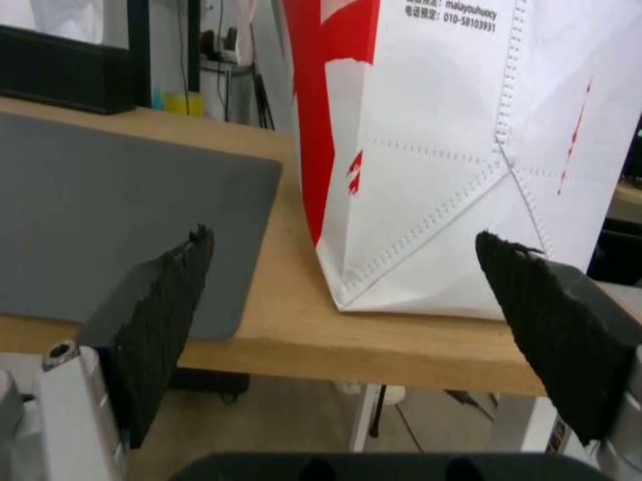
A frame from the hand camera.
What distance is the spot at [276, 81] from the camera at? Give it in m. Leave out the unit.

2.648

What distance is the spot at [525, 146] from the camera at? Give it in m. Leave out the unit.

0.211

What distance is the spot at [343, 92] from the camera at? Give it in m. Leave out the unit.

0.216

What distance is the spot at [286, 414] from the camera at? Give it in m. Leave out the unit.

1.160

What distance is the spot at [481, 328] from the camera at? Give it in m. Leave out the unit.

0.240

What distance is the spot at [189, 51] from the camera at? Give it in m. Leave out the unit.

1.223

